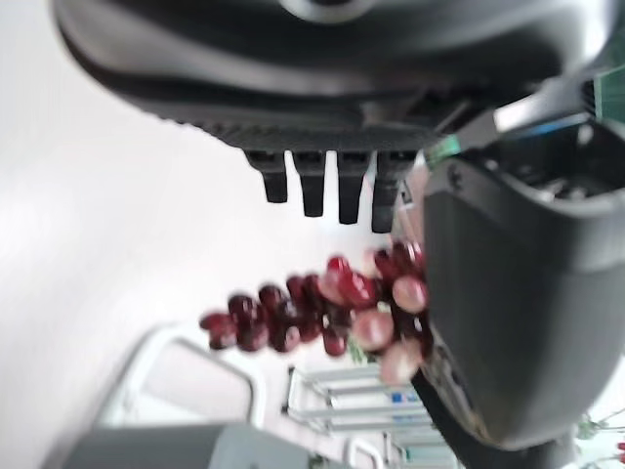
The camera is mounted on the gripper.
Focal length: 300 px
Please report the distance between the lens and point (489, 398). 0.077 m
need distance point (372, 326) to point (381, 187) 0.084 m
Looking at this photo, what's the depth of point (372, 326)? 0.177 m
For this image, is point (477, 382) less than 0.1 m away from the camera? yes
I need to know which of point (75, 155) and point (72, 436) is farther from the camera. point (75, 155)
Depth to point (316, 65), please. 0.047 m
